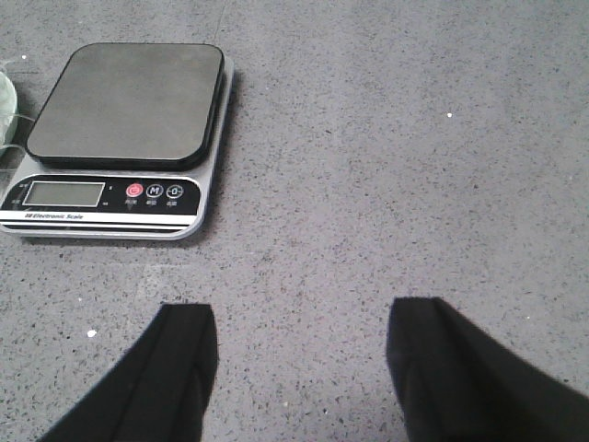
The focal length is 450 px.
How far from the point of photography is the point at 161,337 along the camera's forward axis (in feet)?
0.309

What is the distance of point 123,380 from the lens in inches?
3.18

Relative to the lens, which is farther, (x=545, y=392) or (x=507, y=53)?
(x=507, y=53)

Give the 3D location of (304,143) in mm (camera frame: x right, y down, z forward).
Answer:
(11, -57, 384)

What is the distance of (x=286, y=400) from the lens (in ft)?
0.862

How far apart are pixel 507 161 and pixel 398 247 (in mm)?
126

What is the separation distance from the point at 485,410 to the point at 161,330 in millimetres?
64

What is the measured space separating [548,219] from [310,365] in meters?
0.204

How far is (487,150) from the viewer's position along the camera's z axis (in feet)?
1.230

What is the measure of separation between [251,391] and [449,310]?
194mm

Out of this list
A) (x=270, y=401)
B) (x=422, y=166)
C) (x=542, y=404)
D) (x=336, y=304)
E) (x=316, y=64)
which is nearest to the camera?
(x=542, y=404)

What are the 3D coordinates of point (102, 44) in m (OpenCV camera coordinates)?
(-0.171, -0.149, 0.412)

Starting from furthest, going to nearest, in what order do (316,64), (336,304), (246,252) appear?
(316,64) > (246,252) > (336,304)

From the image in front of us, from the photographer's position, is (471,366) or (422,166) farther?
(422,166)

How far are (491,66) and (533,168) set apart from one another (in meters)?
0.131

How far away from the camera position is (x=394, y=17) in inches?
19.51

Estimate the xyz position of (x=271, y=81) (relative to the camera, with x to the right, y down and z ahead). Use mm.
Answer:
(-19, -123, 435)

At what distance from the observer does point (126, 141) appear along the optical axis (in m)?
0.341

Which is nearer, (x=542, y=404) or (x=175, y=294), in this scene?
(x=542, y=404)

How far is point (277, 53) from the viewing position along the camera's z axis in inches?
18.15

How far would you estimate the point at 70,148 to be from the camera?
33.8cm

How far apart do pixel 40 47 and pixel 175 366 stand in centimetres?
50.0

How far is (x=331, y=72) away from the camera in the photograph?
44.1 cm
